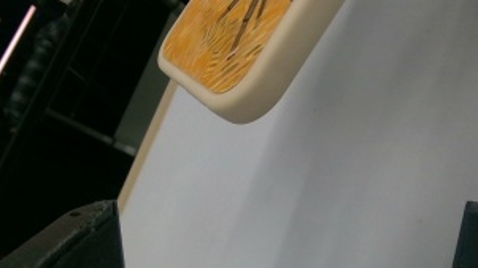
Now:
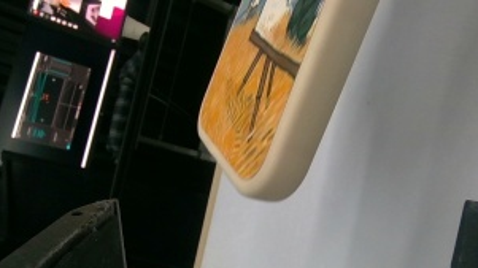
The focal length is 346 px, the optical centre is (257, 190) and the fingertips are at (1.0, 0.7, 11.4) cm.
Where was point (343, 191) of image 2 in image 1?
[275, 182]
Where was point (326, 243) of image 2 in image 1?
[251, 231]
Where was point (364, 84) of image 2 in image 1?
[310, 88]
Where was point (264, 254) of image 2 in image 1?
[182, 242]
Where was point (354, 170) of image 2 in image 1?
[288, 164]
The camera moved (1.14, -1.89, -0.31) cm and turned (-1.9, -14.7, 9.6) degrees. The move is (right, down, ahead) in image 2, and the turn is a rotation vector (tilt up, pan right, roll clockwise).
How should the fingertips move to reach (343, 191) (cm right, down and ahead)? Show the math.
Same point in image 1: (275, 182)
Lens distortion: small
With the camera's turn undone = (275, 182) rotated by (1.9, 14.7, -9.6) degrees = (364, 159)
Parallax in y = 159 - 191 = -32 px
Pixels from centre = 159 - 190 = -31 px
Depth = (focal length · move down - pixels from centre · move ahead) / parallax = (346 · (-1.89) - (-31) · (-0.31)) / (-32) = (-653.94 - 9.61) / (-32) = -663.55 / (-32) = 20.7 cm
Right of the camera = (x - centre x) · depth / focal length = (343 - 257) · 20.7 / 346 = 5.1 cm
Down from the camera = (y - centre y) · depth / focal length = (191 - 190) · 20.7 / 346 = 0.1 cm
Offset = (right, down, depth) - fingertips = (5.1, 0.1, 20.7) - (1.0, 0.7, 11.4) = (4.1, -0.6, 9.3) cm
Between the fingers? no
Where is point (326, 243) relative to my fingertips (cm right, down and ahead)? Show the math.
Same point in image 1: (251, 231)
Lens distortion: small
With the camera's turn undone = (251, 231) rotated by (1.9, 14.7, -9.6) degrees = (347, 213)
Parallax in y = 213 - 243 = -30 px
Pixels from centre = 213 - 190 = 23 px
Depth = (focal length · move down - pixels from centre · move ahead) / parallax = (346 · (-1.89) - 23 · (-0.31)) / (-30) = (-653.94 - (-7.13)) / (-30) = -646.81 / (-30) = 21.6 cm
Right of the camera = (x - centre x) · depth / focal length = (326 - 257) · 21.6 / 346 = 4.3 cm
Down from the camera = (y - centre y) · depth / focal length = (243 - 190) · 21.6 / 346 = 3.3 cm
Offset = (right, down, depth) - fingertips = (4.3, 3.3, 21.6) - (1.0, 0.7, 11.4) = (3.3, 2.6, 10.2) cm
Between the fingers? no
